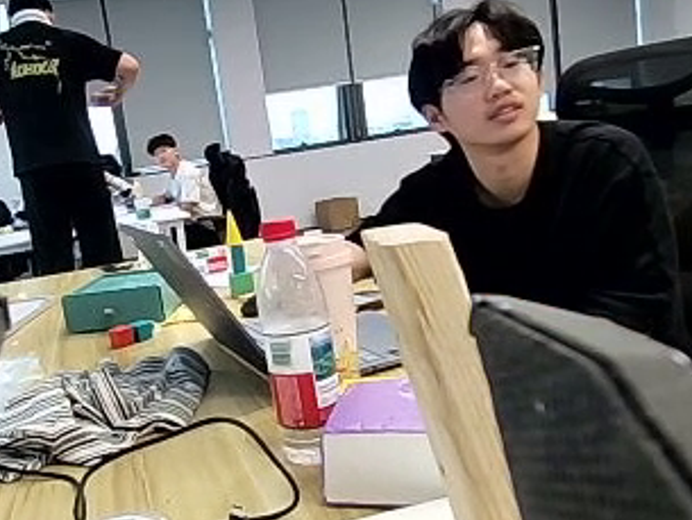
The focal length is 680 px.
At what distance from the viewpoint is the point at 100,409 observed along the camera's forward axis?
25.66 inches

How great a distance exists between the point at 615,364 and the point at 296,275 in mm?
539

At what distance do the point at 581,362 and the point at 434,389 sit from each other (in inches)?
5.15

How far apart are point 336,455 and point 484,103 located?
2.060 ft

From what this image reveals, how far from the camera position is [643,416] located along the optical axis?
0.07 meters

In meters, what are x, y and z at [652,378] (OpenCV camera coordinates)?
(0.027, 0.011, 0.070)

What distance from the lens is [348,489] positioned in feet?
1.65

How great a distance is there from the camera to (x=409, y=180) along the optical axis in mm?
1178

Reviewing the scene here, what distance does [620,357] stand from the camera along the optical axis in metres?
0.07

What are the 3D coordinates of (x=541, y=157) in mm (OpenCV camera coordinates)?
(274, -148, 1057)

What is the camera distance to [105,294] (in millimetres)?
971

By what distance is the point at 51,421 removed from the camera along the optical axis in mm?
635

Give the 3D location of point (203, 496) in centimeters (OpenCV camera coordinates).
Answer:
(-10.7, 17.7, 50.6)

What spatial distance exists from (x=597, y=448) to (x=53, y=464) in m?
0.59

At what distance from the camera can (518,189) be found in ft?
3.49

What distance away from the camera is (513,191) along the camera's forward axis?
42.03 inches
